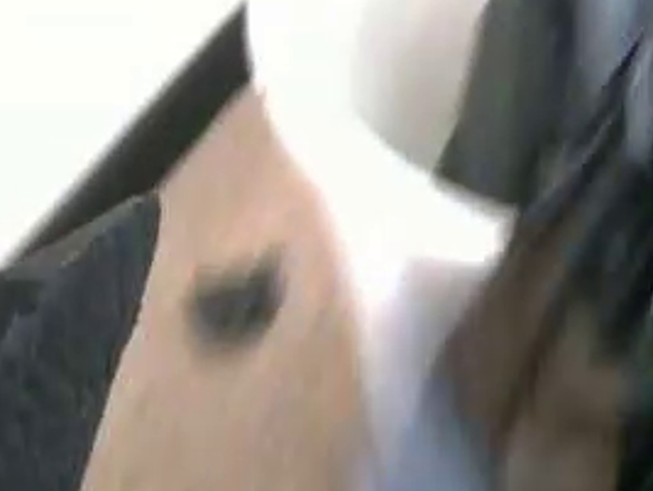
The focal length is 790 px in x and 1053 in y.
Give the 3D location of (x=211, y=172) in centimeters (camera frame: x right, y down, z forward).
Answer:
(-9.4, -4.6, 67.7)

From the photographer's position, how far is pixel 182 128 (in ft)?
2.24

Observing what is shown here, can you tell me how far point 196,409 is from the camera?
1.811 ft

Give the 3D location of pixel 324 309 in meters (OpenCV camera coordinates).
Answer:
(0.000, 0.034, 0.578)

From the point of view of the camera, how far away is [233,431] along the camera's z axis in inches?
21.21

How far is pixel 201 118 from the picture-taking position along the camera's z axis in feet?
2.29

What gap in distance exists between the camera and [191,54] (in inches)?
26.69

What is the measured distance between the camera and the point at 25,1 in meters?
0.54

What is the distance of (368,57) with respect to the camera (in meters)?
0.38

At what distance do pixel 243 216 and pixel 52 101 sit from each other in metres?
0.15

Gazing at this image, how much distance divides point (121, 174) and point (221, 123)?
10.5 cm

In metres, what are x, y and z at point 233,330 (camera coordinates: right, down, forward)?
(-0.065, 0.046, 0.584)

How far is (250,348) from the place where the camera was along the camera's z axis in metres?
0.57

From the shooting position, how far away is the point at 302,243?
0.61 meters
